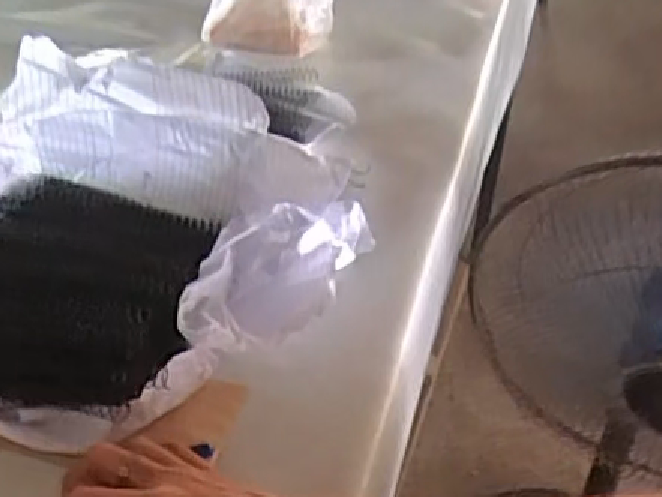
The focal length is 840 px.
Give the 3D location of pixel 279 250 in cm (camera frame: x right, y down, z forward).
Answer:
(-3.3, 0.1, 53.7)

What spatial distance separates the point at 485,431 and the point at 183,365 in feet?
3.630

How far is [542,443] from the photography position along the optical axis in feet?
4.598

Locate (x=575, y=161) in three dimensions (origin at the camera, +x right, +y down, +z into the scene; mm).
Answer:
(668, -238, 2365)

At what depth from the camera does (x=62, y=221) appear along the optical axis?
55.9 centimetres

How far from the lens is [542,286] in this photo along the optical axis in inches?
33.75

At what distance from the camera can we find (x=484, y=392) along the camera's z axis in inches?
58.61

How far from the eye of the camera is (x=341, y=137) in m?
0.745

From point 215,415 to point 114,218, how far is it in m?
0.158

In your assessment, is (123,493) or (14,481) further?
(14,481)

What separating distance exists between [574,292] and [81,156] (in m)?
0.538

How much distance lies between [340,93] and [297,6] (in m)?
0.122

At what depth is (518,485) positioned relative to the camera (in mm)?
1352

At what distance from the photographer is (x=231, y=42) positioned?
88.3 cm

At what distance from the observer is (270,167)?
0.592 meters

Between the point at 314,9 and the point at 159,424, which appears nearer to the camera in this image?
the point at 159,424

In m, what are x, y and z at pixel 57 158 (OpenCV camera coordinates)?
(-0.202, -0.067, 0.611)

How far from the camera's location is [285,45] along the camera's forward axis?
876 millimetres

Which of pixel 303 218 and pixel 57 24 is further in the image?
pixel 57 24

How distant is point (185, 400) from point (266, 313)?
0.097 m

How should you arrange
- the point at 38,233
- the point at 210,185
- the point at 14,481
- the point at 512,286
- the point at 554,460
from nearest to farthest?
the point at 14,481, the point at 38,233, the point at 210,185, the point at 512,286, the point at 554,460

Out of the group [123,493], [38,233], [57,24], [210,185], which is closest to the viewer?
[123,493]

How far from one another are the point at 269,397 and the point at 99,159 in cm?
21.8
